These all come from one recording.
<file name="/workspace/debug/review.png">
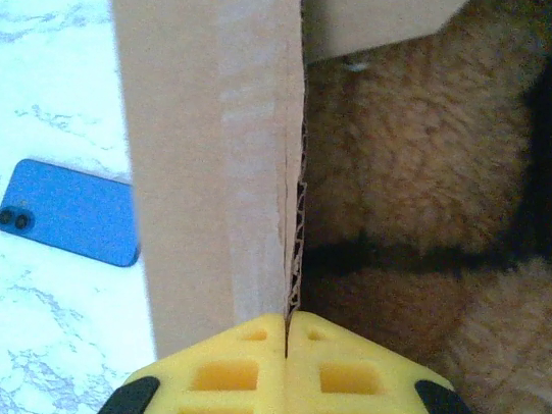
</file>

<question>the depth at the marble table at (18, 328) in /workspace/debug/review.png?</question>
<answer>14.0 inches</answer>
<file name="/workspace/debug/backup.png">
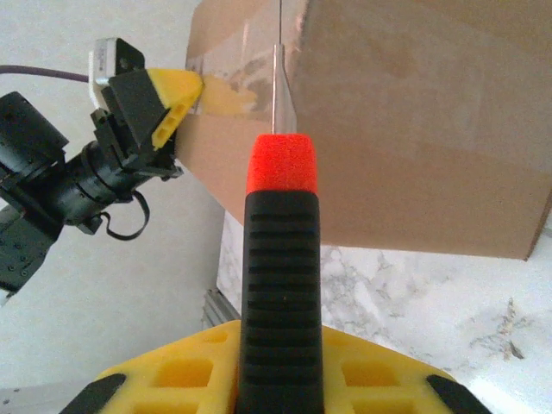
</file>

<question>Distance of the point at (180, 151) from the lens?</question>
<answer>11.6 inches</answer>
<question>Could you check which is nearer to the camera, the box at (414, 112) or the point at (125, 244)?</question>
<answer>The box at (414, 112)</answer>
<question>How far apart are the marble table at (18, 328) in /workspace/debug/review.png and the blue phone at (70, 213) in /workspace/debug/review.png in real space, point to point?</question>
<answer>4.4 inches</answer>
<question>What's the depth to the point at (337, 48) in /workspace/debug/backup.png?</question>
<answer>4.4 inches</answer>
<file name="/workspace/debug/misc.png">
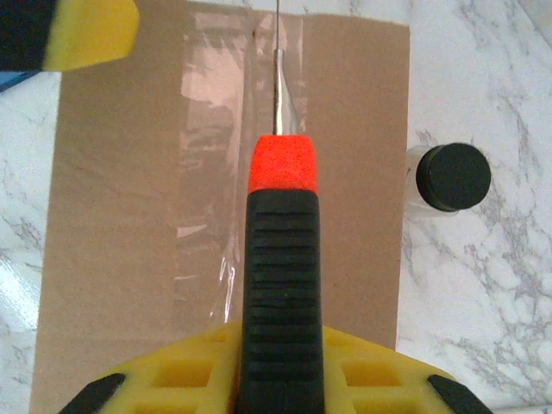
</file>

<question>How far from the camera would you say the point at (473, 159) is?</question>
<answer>8.1 inches</answer>
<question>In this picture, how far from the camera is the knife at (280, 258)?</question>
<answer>2.6 inches</answer>
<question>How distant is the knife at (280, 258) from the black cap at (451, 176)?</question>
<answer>7.0 inches</answer>
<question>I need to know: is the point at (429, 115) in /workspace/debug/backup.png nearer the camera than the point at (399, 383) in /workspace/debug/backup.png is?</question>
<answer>No</answer>
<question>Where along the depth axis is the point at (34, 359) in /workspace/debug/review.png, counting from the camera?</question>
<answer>13.6 inches</answer>
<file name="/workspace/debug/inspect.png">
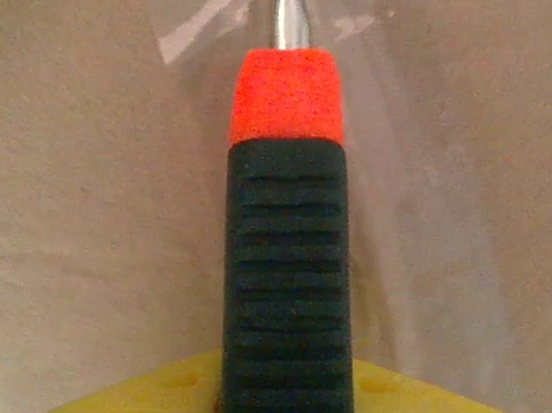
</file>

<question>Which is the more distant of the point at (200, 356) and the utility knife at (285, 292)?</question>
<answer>The point at (200, 356)</answer>
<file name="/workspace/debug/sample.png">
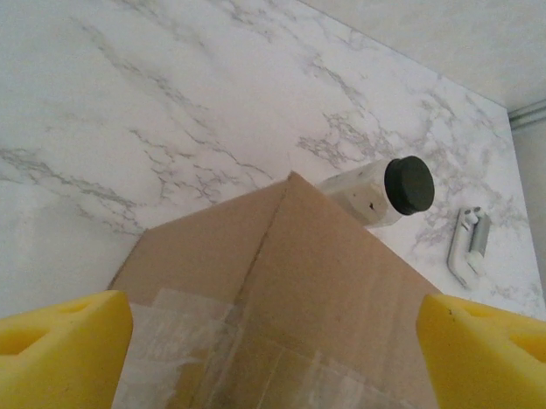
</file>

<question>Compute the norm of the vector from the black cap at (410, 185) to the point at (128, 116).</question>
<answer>8.1 inches</answer>
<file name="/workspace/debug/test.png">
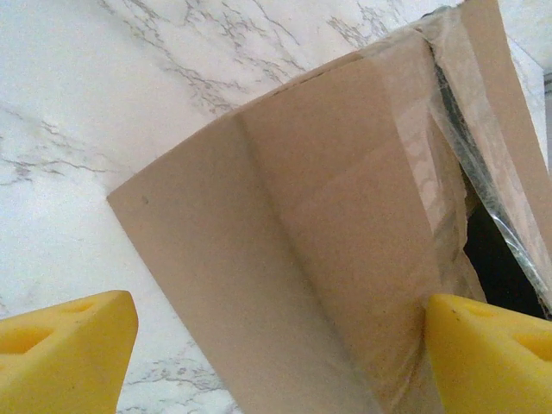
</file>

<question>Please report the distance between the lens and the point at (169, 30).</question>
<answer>8.9 inches</answer>
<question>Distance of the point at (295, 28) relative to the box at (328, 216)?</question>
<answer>10.4 inches</answer>
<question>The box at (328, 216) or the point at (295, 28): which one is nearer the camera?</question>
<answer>The box at (328, 216)</answer>
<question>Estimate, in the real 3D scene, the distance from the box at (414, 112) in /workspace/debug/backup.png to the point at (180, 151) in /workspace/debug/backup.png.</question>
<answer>8.4 inches</answer>
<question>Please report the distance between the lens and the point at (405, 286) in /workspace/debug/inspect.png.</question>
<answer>4.0 inches</answer>
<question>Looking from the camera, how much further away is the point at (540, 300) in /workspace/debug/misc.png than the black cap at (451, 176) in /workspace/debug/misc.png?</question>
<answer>4.9 inches</answer>
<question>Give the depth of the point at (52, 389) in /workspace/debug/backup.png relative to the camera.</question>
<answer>16.4 inches</answer>
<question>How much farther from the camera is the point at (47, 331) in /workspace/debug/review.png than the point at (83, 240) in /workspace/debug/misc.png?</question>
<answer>9.0 inches</answer>
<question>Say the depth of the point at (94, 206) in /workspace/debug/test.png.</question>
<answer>7.5 inches</answer>
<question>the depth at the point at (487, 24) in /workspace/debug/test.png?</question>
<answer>4.4 inches</answer>
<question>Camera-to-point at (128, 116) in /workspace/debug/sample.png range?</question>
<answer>9.5 inches</answer>
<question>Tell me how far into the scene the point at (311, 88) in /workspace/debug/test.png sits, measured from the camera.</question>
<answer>2.8 inches</answer>
